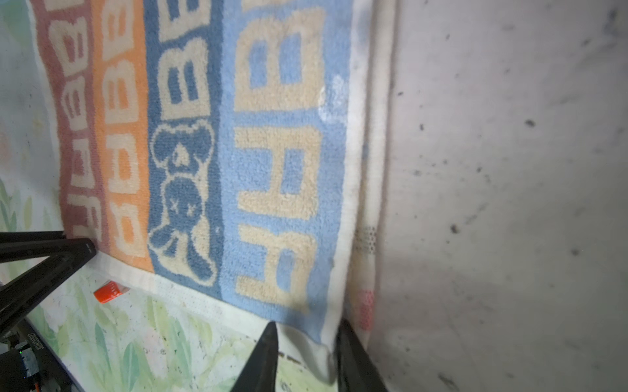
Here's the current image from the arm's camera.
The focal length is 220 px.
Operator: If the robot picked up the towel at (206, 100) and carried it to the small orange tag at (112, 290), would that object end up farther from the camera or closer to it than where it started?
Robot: Farther
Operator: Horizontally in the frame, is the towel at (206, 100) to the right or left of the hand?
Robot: Left
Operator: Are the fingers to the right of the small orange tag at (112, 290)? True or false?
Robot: True
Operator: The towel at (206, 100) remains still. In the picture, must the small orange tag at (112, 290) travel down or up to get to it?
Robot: Up
